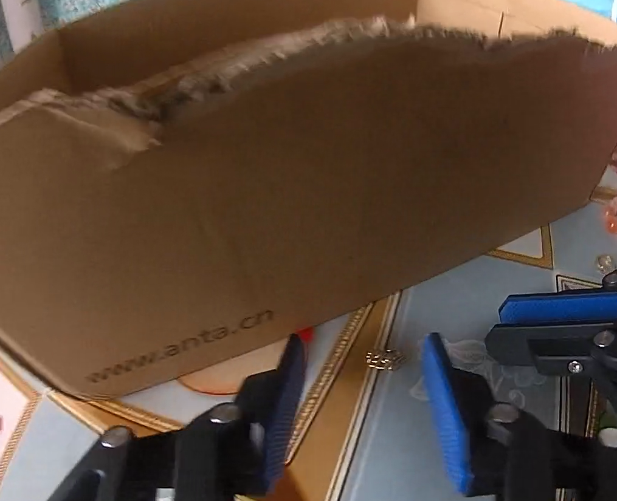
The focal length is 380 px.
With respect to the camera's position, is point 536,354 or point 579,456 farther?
point 536,354

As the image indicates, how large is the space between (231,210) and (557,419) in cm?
13.4

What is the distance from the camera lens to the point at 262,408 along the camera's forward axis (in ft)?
0.271

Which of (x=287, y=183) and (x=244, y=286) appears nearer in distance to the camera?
(x=287, y=183)

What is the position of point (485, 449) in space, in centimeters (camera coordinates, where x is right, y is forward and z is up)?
(3.5, 6.3, -4.2)

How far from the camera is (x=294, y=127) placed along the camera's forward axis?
0.079 meters

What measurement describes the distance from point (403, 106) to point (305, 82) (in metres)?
0.028

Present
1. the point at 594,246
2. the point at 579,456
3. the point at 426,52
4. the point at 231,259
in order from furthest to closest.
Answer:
the point at 594,246 > the point at 231,259 > the point at 426,52 > the point at 579,456

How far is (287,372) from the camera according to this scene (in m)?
0.098

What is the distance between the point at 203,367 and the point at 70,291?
0.218 feet

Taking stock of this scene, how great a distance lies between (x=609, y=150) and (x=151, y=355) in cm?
23.8

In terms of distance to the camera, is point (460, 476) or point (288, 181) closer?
point (460, 476)

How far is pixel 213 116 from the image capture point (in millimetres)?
70

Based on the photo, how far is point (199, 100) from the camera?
0.066 meters

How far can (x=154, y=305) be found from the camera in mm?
102

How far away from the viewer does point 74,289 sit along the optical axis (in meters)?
0.085

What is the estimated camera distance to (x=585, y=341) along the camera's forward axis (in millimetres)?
90

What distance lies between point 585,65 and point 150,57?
10.48 inches

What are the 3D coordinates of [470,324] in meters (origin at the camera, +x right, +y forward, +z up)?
(0.066, 0.142, -0.031)

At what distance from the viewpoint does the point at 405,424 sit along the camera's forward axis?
11.7cm

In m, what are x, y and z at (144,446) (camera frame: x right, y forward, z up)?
(-0.041, 0.074, -0.046)

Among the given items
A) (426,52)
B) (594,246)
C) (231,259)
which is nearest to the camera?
(426,52)

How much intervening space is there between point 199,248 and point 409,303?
0.308 feet
